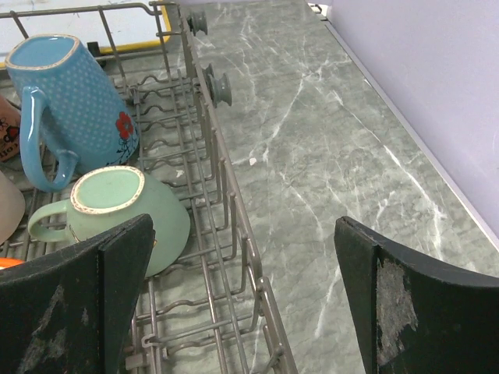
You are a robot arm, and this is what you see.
### Quick one: fingertip distance to the rack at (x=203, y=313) (metres)? Round it. Tell me briefly.
approx 0.12 meters

### Quick one: fingertip distance to the green cup (metres)? Round it. Tell me briefly.
approx 0.11 meters

### Quick one: fingertip distance to the light blue mug (metres)? Round it. Tell me briefly.
approx 0.19 meters

